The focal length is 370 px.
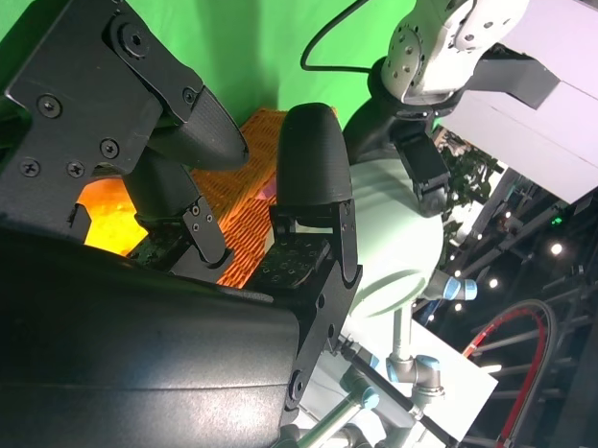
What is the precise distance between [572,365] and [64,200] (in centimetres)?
462.4

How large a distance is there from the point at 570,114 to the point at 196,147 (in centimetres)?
271.6

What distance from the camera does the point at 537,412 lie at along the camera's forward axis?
11.334 ft

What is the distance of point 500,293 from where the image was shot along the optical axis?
16.060 feet

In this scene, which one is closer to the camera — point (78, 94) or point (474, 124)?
point (78, 94)

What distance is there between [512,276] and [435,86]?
5542 millimetres

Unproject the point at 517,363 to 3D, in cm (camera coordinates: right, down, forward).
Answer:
(265.0, 168.5, 441.8)

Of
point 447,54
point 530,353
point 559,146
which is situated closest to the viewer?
point 447,54

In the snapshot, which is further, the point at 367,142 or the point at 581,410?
the point at 581,410

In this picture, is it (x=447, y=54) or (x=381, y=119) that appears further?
(x=381, y=119)

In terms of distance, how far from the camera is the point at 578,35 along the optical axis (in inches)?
75.17

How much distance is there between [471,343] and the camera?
451.2 cm

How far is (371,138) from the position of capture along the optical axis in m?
0.352

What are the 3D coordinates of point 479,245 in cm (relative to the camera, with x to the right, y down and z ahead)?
(261.5, 30.5, 532.3)

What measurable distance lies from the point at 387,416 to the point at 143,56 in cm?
184.7

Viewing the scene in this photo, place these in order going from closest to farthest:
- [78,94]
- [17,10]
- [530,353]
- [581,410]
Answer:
[78,94] < [17,10] < [581,410] < [530,353]

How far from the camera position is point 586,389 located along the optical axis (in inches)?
120.84

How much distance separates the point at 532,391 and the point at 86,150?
176.58 inches

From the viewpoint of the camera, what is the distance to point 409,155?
33.3cm

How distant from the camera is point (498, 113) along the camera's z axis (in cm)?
244.1

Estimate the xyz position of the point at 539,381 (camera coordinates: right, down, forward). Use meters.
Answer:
(2.376, 1.553, 3.591)

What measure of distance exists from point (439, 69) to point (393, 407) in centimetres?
166.7

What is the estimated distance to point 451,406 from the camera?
1836mm
